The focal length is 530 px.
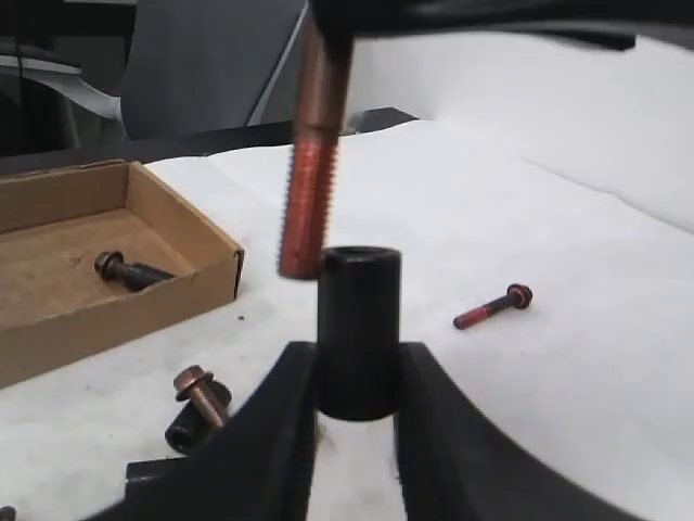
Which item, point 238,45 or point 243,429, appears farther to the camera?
point 238,45

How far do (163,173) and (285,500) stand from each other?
1.528 feet

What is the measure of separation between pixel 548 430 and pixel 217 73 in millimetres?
787

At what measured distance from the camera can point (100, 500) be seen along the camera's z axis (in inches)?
8.92

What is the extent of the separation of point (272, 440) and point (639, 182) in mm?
632

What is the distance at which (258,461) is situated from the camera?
0.233ft

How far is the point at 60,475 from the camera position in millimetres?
233

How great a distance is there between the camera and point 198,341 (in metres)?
0.318

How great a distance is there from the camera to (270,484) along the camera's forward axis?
66 millimetres

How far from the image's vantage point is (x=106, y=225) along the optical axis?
1.336 feet

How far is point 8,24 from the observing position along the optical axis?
41.09 inches

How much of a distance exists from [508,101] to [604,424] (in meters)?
0.478

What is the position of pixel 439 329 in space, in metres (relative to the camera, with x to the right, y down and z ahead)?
(0.063, 0.063, 0.368)

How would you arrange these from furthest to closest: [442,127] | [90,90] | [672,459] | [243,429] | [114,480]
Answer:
[90,90] > [442,127] > [672,459] > [114,480] > [243,429]

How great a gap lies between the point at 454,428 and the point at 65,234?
14.85 inches

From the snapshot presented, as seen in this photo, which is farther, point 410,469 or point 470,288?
point 470,288

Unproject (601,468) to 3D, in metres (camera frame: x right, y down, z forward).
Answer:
(0.135, 0.123, 0.287)

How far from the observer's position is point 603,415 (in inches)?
12.71

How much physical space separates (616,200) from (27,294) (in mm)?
590

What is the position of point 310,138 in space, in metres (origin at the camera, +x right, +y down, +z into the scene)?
(-0.007, -0.018, 0.100)

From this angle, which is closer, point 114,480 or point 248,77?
point 114,480

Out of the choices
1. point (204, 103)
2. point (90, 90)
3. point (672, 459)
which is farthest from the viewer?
point (90, 90)

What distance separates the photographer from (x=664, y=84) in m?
0.559
